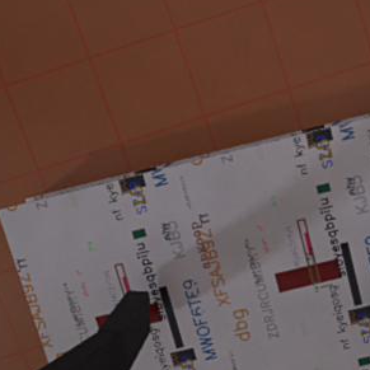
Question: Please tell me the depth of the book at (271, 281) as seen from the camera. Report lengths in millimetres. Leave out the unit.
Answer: 174

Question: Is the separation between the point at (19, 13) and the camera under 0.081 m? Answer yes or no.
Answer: no

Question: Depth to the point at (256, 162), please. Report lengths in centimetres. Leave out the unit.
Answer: 16.5

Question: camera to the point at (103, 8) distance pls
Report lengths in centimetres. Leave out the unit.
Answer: 18.6

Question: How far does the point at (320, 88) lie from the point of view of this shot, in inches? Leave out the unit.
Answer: 6.8

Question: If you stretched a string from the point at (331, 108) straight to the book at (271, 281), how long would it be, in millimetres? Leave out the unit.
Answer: 81

